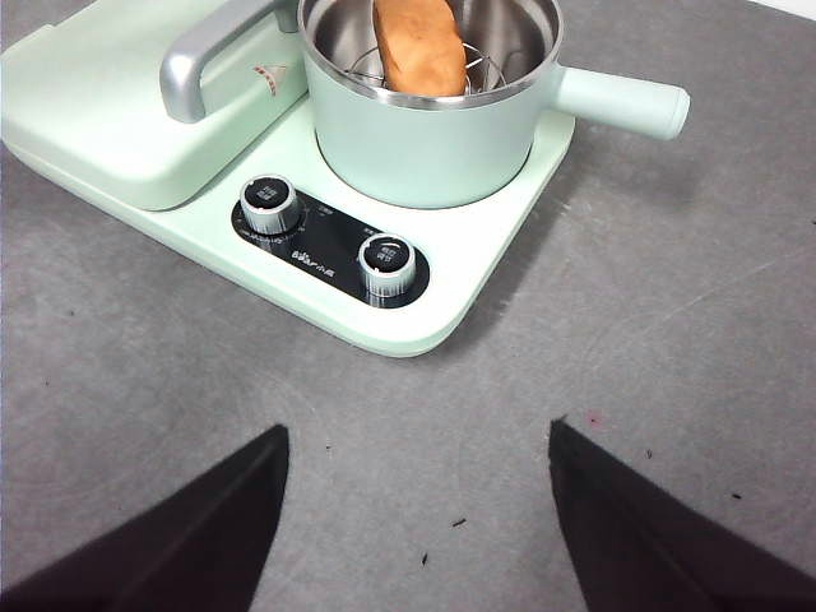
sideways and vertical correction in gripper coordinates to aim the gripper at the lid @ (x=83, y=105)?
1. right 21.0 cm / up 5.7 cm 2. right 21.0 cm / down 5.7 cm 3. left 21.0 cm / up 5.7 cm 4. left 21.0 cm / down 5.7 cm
3
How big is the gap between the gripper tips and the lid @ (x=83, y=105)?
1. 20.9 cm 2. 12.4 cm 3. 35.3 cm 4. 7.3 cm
3
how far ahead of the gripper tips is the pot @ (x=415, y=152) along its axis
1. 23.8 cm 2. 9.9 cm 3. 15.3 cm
1
